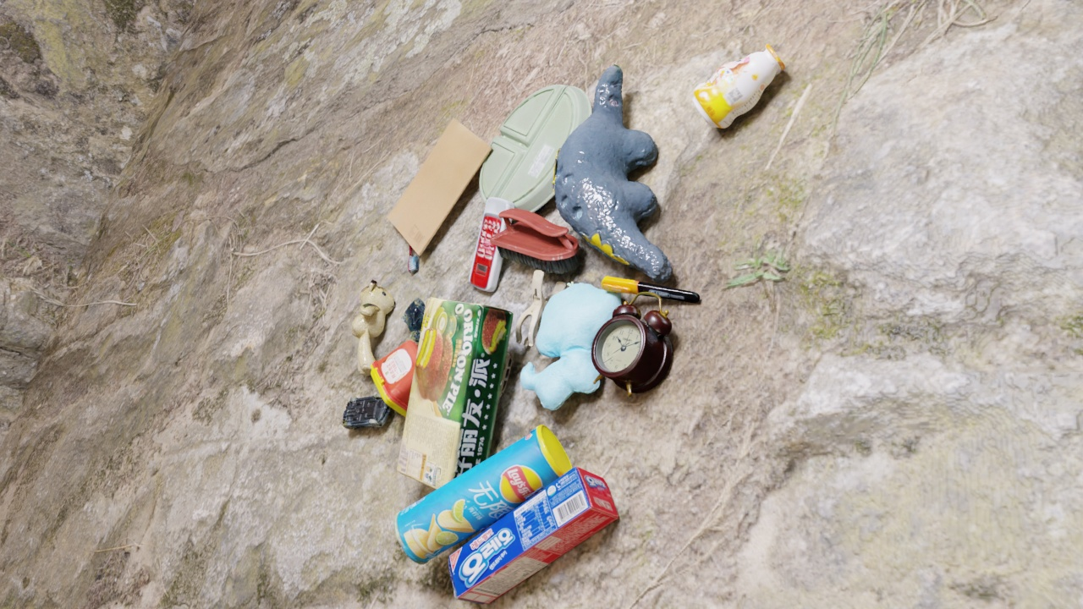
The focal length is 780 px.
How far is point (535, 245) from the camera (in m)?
1.018
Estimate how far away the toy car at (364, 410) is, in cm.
118.7
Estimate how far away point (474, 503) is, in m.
0.873
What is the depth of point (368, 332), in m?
1.221
